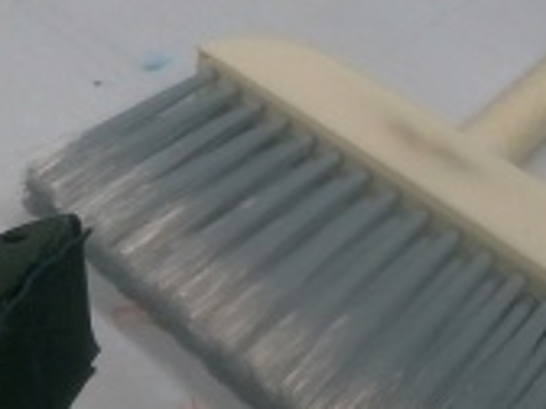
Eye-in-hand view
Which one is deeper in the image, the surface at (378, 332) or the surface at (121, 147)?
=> The surface at (121, 147)
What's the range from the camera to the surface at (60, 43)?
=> 24.1 centimeters
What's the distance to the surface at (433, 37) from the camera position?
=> 29.0 centimeters
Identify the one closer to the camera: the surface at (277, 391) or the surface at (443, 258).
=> The surface at (277, 391)
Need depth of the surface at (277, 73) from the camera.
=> 20.9 centimeters
